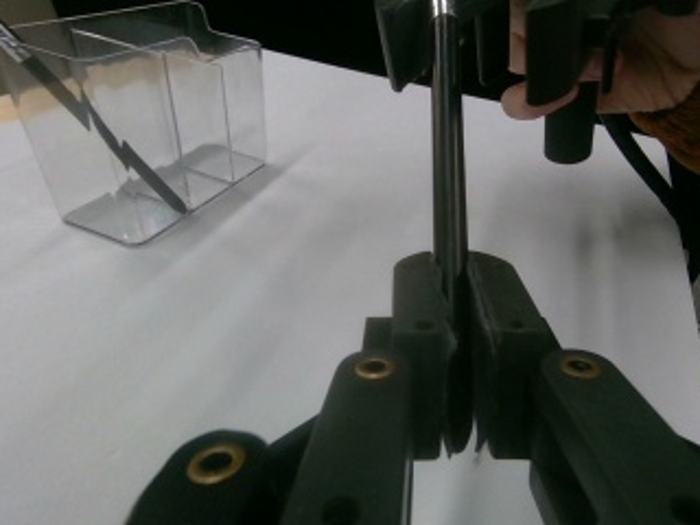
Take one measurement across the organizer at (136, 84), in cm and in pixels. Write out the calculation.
True span ~ 13.6 cm
Opposite edges: (35, 152), (261, 63)
Span in pixels = sqrt((261 - 35)**2 + (152 - 63)**2) = 243 px
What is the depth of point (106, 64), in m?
0.207
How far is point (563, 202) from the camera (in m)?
0.363
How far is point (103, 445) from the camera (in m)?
0.172
